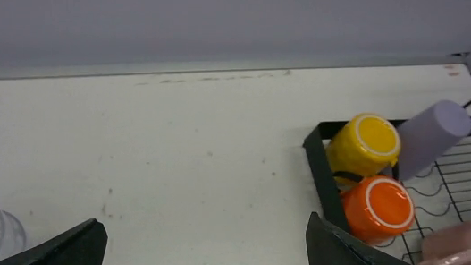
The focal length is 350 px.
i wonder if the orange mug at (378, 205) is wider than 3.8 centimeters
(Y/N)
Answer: Y
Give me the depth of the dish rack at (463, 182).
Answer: Measured from the camera, the dish rack at (463, 182) is 63.5 centimeters away.
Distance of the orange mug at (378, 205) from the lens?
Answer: The distance between the lens and the orange mug at (378, 205) is 45.7 centimeters.
